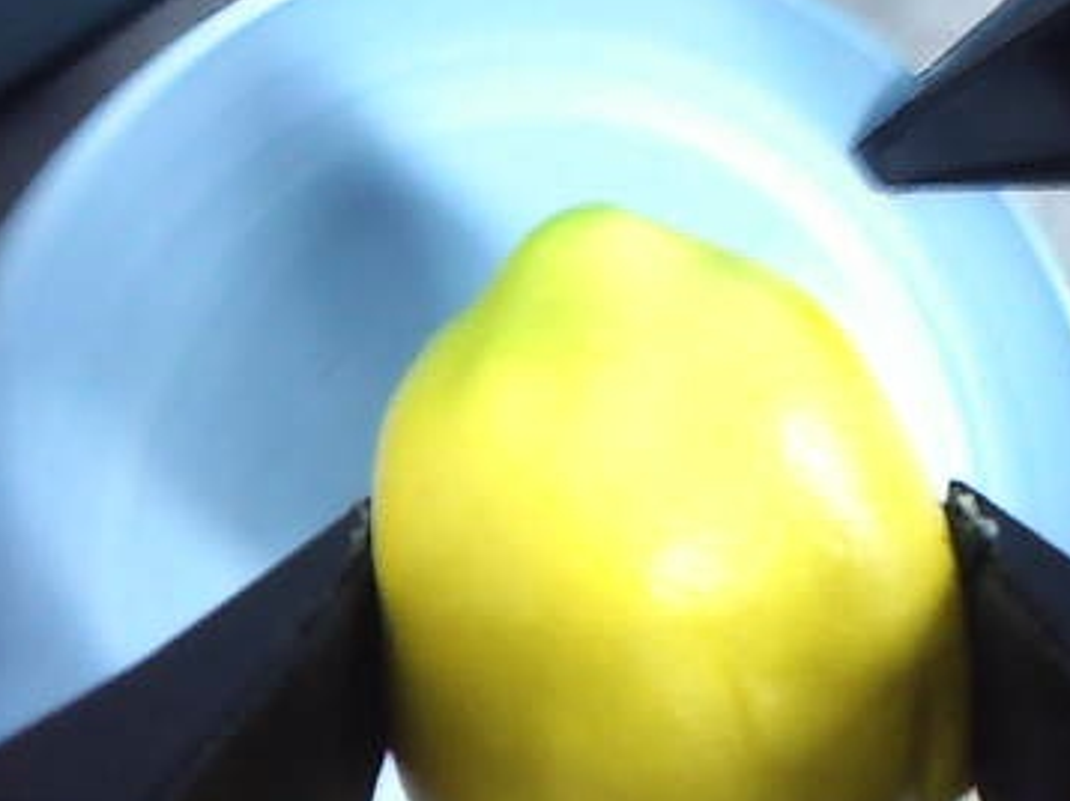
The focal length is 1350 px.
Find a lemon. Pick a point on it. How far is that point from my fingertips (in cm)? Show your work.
Where the fingertips would meet: at (673, 532), depth ~ 13.3 cm
Lemon: at (662, 548), depth ~ 10.4 cm
Forward = object depth - fingertip depth = 10.4 - 13.3 = -2.9 cm
Right of the fingertips ~ -0.1 cm
Down from the fingertips ~ -0.5 cm
Total distance = sqrt(forward**2 + right**2 + down**2) = sqrt((-2.9)**2 + (-0.1)**2 + (-0.5)**2) = 2.9 cm
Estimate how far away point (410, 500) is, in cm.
11.4
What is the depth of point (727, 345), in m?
0.115
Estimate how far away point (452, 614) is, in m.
0.108
